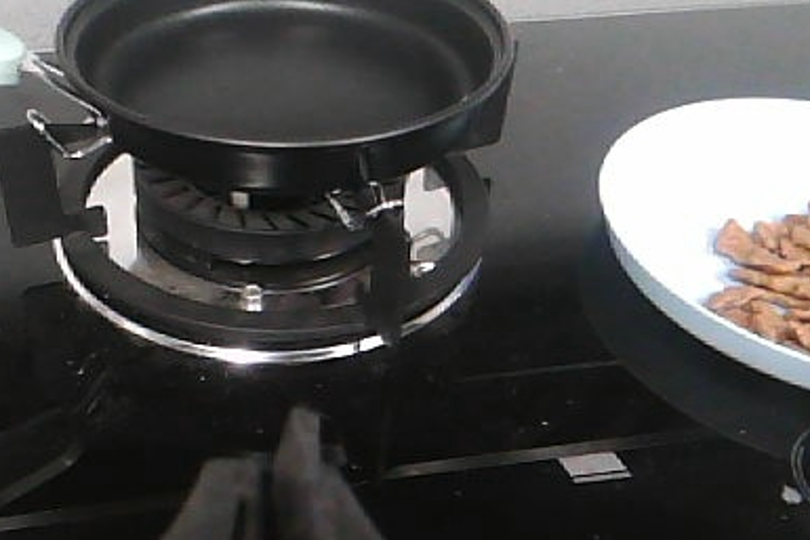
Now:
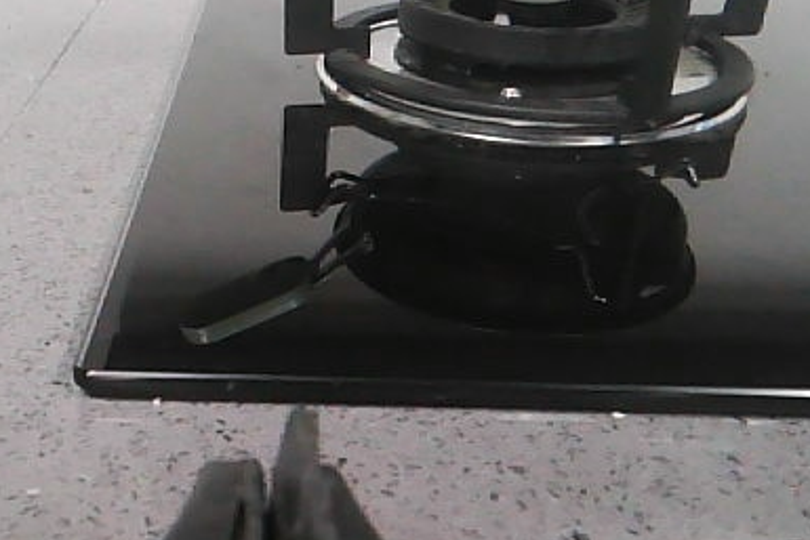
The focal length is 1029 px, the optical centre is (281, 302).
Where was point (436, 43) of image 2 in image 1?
[174, 234]
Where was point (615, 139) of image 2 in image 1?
[355, 347]
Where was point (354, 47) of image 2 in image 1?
[89, 228]
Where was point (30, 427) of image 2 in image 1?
out of view
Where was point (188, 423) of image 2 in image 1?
out of view
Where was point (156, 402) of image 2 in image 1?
out of view
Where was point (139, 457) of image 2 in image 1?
out of view
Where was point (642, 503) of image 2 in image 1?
out of view
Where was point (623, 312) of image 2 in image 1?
out of view
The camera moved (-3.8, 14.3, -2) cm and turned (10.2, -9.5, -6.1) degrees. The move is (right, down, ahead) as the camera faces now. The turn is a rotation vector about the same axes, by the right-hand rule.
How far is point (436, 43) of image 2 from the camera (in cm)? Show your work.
In image 1: (174, 234)
Lens distortion: small
With the camera's turn undone = (174, 234) rotated by (-10.2, 9.5, 6.1) degrees = (343, 416)
Shift in y = 416 - 43 = 373 px
Pixels from centre = 416 - 302 = 114 px
Depth = (focal length * move down - pixels from centre * move ahead) / shift = (1029 * 14.3 - 114 * (-2)) / 373 = (14714.7 - (-228)) / 373 = 14942.7 / 373 = 40.1 cm
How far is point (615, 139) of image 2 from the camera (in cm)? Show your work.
In image 1: (355, 347)
Lens distortion: small
With the camera's turn undone = (355, 347) rotated by (-10.2, 9.5, 6.1) degrees = (519, 555)
Shift in y = 555 - 139 = 416 px
Pixels from centre = 555 - 302 = 253 px
Depth = (focal length * move down - pixels from centre * move ahead) / shift = (1029 * 14.3 - 253 * (-2)) / 416 = (14714.7 - (-506)) / 416 = 15220.7 / 416 = 36.6 cm
